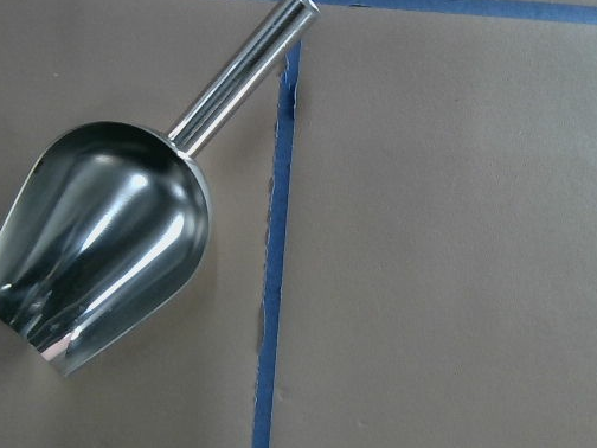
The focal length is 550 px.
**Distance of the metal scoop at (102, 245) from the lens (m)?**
0.282

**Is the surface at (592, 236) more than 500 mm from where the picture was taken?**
no

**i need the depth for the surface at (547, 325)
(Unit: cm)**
32.5

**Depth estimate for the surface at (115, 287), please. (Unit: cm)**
28.7

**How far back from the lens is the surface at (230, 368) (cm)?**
31.9

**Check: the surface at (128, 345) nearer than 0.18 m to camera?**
no

